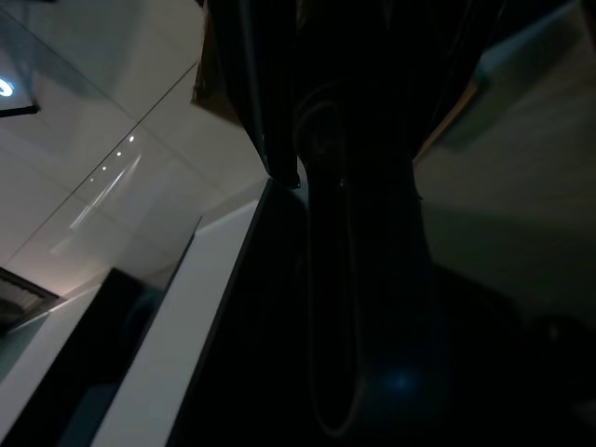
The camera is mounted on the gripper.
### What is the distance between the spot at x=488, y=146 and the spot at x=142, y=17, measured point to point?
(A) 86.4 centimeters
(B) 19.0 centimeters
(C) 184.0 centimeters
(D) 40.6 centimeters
(A) 86.4 centimeters

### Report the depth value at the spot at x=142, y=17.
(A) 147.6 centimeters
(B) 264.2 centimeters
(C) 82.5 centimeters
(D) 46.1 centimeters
(C) 82.5 centimeters

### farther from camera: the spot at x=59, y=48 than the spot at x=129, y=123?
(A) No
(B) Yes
(A) No

